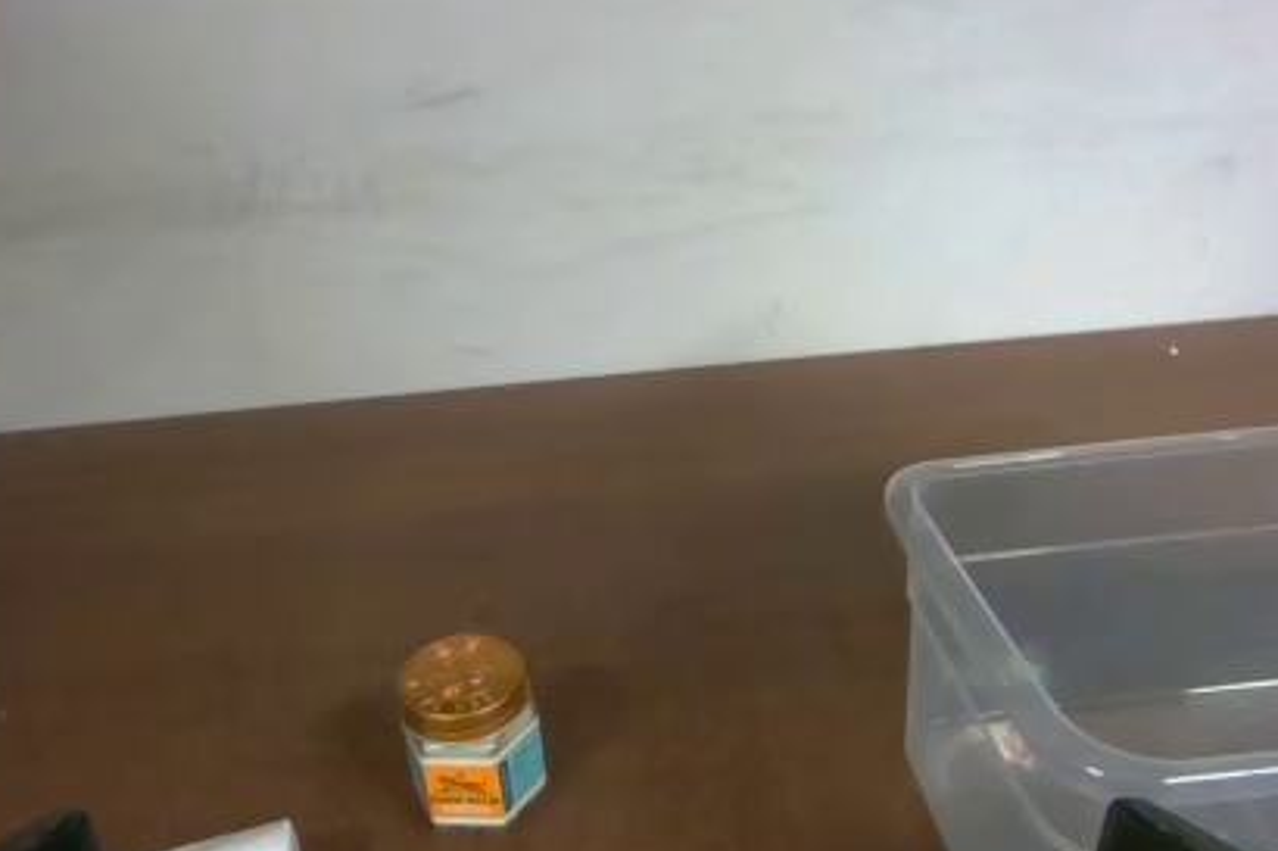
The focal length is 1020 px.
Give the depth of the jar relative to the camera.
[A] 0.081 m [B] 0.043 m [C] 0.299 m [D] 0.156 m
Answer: [C] 0.299 m
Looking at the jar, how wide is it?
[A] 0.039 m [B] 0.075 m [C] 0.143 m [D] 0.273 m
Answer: [A] 0.039 m
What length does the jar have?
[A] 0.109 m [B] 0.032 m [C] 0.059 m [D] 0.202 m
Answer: [C] 0.059 m
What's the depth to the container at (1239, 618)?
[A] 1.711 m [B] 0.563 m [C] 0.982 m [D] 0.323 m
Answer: [D] 0.323 m
